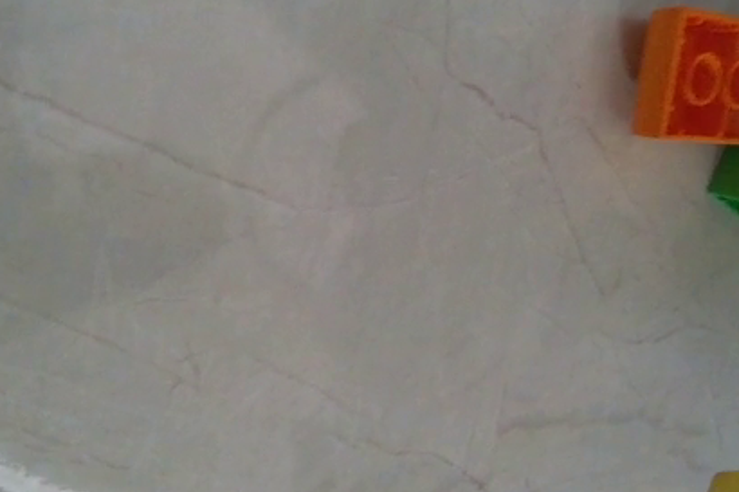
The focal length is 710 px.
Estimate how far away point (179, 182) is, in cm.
14.1
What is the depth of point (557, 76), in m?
0.183
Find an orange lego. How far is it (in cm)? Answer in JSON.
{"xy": [723, 78], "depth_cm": 18.2}
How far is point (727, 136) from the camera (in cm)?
19.0
